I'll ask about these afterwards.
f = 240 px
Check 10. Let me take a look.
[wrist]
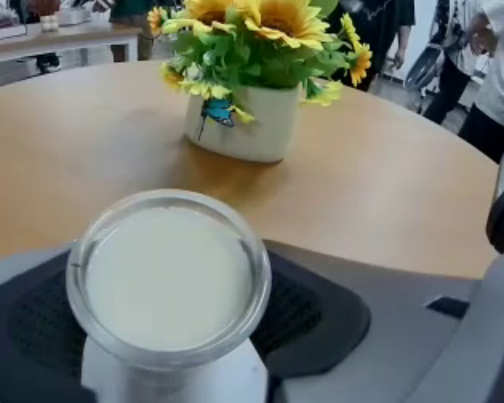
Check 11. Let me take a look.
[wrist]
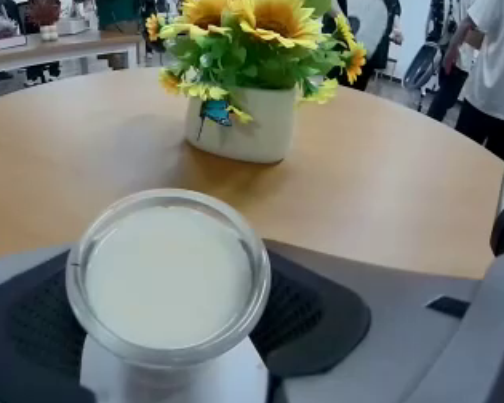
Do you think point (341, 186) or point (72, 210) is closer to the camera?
point (72, 210)

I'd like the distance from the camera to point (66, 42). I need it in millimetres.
702 mm

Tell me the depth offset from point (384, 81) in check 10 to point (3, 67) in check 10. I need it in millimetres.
-2262 mm

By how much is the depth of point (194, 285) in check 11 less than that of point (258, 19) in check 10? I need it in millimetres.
72 mm

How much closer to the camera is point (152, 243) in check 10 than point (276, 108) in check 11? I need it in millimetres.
140 mm

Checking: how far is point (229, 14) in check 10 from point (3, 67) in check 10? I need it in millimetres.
3985 mm

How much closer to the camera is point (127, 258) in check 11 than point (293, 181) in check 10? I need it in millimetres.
174 mm

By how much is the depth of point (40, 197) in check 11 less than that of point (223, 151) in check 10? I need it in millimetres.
87 mm

